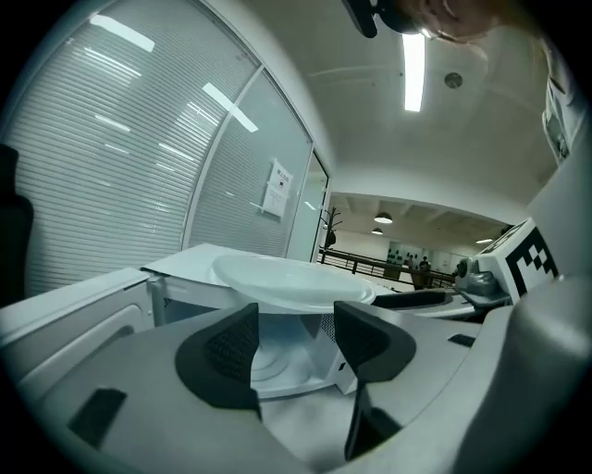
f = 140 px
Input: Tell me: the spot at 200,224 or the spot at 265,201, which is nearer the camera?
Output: The spot at 200,224
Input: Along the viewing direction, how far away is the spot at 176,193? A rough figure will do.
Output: 54 cm
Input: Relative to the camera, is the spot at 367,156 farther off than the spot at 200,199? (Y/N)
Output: Y
